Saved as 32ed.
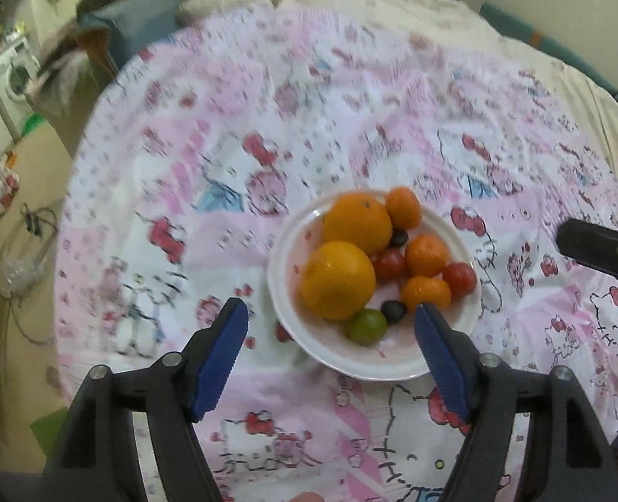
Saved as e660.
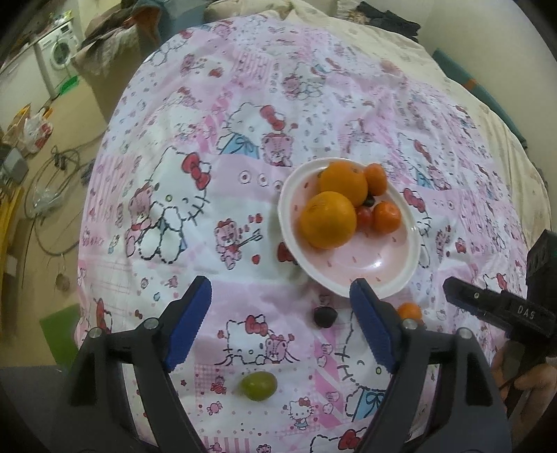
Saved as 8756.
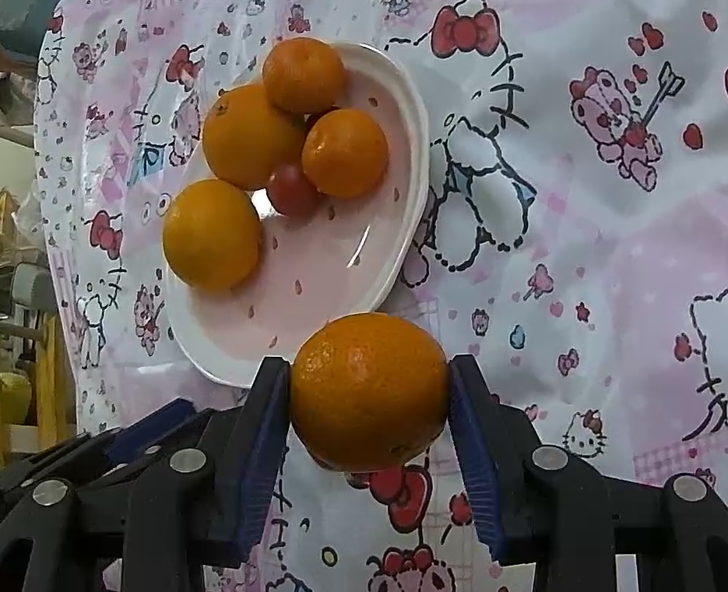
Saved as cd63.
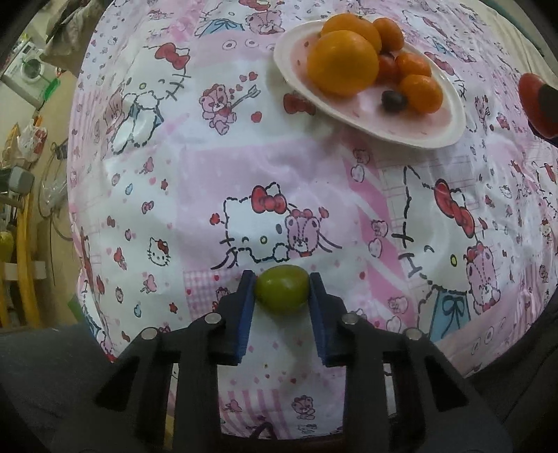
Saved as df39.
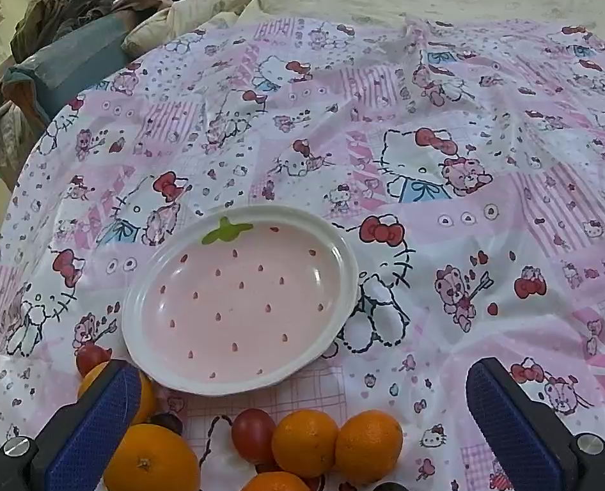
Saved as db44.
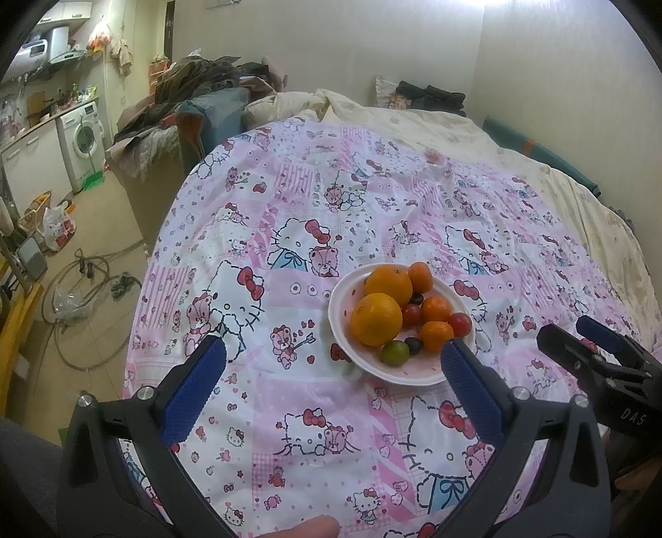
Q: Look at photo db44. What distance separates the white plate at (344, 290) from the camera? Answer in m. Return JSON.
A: {"result_m": 0.342}
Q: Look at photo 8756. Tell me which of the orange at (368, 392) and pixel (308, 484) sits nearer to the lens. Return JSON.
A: {"result": "orange at (368, 392)"}
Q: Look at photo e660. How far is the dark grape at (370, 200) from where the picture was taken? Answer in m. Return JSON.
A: {"result_m": 0.279}
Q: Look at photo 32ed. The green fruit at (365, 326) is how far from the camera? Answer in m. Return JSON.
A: {"result_m": 0.216}
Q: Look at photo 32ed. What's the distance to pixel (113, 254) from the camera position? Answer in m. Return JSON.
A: {"result_m": 0.225}
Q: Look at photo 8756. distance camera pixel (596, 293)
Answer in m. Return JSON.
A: {"result_m": 0.166}
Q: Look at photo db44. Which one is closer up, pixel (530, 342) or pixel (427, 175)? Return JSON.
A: {"result": "pixel (530, 342)"}
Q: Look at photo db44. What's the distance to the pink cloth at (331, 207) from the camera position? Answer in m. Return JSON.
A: {"result_m": 0.499}
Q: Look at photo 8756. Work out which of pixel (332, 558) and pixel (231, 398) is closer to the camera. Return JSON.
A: {"result": "pixel (332, 558)"}
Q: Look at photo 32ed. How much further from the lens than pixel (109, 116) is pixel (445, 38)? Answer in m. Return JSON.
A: {"result_m": 0.388}
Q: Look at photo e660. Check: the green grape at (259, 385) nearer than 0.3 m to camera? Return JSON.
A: {"result": true}
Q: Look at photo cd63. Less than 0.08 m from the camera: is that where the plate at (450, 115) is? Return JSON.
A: {"result": false}
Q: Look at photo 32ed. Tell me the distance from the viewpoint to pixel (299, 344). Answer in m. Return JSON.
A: {"result_m": 0.200}
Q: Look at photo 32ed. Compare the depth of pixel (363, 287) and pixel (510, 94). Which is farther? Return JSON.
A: {"result": "pixel (510, 94)"}
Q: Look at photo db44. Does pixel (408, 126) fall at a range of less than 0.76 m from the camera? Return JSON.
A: {"result": false}
